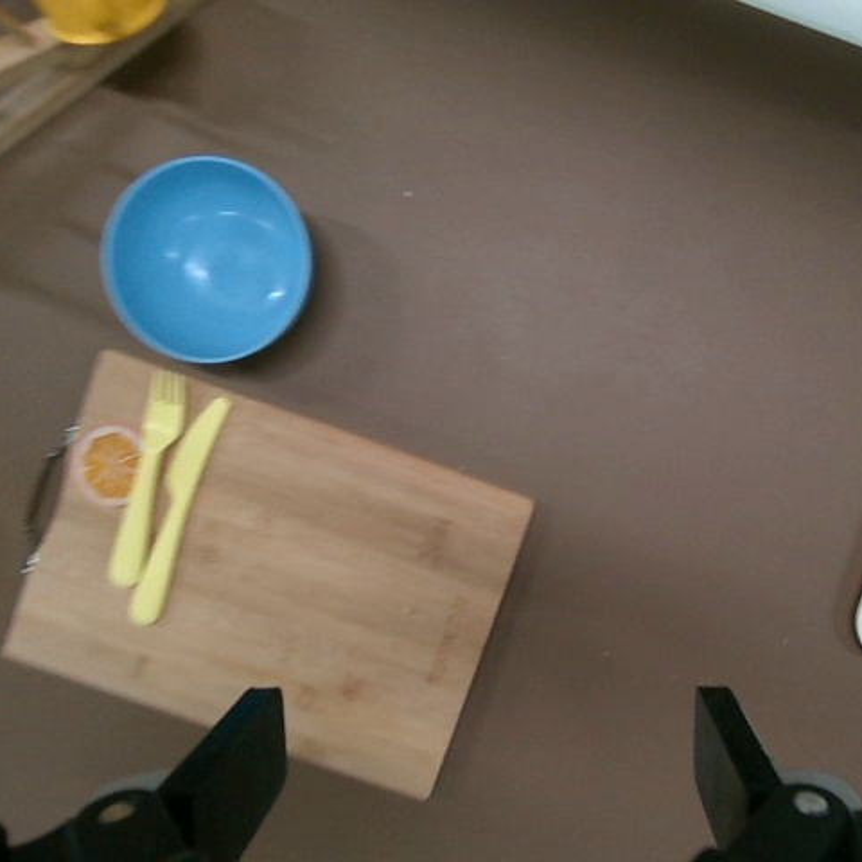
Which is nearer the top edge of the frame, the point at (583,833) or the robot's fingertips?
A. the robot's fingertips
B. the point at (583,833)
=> A
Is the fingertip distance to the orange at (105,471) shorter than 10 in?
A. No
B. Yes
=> A
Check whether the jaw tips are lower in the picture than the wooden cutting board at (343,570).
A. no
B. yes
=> B
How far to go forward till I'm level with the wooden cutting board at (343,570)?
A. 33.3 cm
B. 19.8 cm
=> A
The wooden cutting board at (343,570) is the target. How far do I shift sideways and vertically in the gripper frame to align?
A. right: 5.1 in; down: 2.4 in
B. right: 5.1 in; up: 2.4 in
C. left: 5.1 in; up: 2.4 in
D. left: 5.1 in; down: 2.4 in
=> D
